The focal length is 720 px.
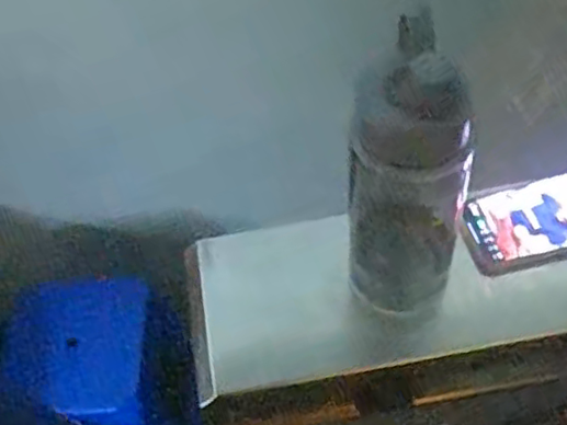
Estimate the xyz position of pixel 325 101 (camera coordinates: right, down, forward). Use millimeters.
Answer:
(30, -81, 522)

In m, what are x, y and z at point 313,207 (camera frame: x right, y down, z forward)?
(0.028, -0.005, 0.668)

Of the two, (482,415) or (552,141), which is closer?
(482,415)

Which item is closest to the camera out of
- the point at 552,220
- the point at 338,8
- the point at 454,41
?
the point at 338,8

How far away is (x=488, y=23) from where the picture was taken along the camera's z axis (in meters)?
0.526

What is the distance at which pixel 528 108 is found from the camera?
642 millimetres

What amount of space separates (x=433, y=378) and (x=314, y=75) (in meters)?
0.299

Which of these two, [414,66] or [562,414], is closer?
[414,66]

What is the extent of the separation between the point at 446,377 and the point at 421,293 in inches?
2.98

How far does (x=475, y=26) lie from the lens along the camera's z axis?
1.701 feet

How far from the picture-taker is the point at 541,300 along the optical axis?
699 mm

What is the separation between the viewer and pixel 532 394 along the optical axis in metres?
0.624

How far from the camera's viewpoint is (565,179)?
716 mm

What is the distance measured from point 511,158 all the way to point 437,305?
0.521 feet

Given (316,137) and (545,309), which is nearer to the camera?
(316,137)

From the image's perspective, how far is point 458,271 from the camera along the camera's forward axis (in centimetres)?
63.4

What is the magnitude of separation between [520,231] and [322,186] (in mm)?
193

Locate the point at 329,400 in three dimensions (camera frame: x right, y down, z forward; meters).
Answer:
(0.040, 0.163, 0.628)

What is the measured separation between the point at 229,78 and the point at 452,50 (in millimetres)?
180

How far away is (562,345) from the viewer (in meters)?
0.625

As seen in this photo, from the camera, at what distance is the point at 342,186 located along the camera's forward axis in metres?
0.639

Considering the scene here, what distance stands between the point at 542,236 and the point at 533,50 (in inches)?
7.00

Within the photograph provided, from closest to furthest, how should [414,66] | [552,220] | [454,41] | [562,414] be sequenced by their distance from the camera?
[414,66] < [454,41] < [562,414] < [552,220]
